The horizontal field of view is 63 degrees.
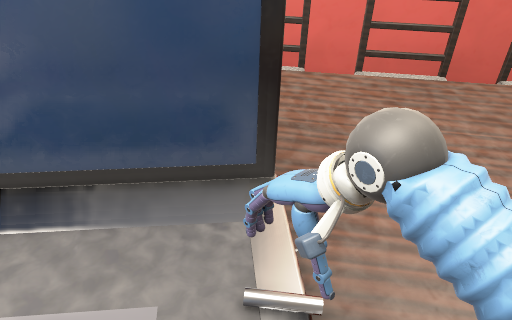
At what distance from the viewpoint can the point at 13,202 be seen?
83.4 centimetres

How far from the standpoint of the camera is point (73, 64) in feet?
2.38

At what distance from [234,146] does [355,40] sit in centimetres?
236.1

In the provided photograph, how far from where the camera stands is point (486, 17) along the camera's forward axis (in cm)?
276.7

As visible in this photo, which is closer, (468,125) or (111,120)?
(111,120)

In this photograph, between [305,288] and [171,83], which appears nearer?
[305,288]

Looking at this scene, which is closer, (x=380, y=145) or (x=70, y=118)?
(x=380, y=145)

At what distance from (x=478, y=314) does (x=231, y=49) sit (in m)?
0.57

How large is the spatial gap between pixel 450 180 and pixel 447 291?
48.4 centimetres

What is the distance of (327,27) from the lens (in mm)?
2913

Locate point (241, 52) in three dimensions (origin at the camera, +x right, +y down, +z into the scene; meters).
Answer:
(-0.026, -0.192, 0.745)

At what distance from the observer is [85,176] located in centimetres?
86.4

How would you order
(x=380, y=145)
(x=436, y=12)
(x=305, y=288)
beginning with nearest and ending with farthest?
1. (x=380, y=145)
2. (x=305, y=288)
3. (x=436, y=12)

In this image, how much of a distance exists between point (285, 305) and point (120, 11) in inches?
21.12

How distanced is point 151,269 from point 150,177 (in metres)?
0.24

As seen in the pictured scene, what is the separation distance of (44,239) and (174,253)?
0.24 m

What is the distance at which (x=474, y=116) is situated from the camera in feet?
4.05

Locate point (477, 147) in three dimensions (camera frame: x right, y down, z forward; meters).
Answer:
(0.581, -0.033, 1.094)

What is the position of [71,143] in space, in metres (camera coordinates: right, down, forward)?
(-0.360, -0.032, 0.815)

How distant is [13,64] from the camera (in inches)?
28.14

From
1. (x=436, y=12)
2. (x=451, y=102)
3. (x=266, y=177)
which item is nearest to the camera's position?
(x=266, y=177)

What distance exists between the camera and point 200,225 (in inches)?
31.14

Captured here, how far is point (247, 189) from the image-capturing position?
888 mm
